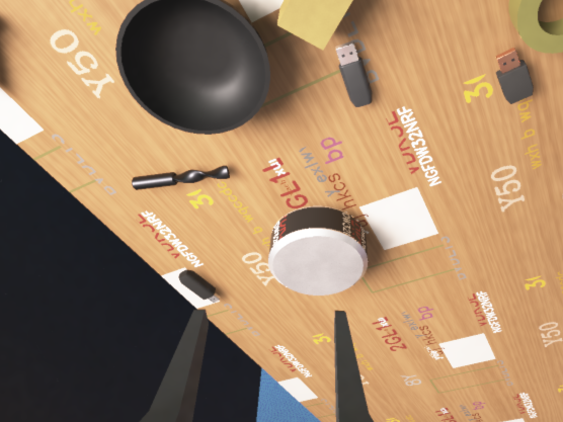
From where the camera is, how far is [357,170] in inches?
15.47

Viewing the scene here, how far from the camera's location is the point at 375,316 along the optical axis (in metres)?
0.52

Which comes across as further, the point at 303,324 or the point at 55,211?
the point at 55,211

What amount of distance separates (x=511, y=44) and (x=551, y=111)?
64 mm

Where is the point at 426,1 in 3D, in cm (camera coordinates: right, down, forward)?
(8.8, -12.7, 30.3)

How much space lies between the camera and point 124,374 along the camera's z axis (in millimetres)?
754

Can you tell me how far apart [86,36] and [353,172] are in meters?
0.21

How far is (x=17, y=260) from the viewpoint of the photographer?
0.67m

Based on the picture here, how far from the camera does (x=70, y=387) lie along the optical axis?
2.188 ft

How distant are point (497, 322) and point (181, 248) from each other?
1.108 ft

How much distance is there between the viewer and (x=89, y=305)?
743 millimetres

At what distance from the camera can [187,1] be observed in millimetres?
305

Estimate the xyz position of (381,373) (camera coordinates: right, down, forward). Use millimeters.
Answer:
(123, 201, 603)

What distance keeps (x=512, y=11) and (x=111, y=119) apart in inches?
10.98

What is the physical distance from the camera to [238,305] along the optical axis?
1.715 feet
